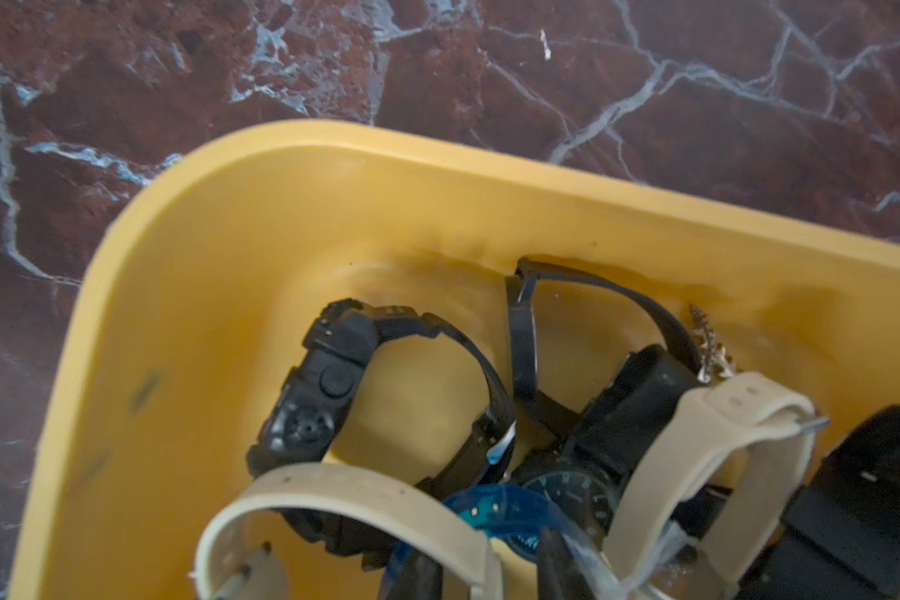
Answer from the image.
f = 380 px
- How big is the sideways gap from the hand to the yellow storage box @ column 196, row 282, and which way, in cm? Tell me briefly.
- Estimate: 7.5 centimeters left.
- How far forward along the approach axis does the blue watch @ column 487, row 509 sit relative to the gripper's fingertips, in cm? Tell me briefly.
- Roughly 1.4 centimeters.
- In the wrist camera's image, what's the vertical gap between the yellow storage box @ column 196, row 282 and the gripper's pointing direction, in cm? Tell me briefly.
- About 5.4 centimeters up.
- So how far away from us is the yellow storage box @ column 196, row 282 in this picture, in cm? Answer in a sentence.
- It's roughly 9.6 centimeters from the lens.
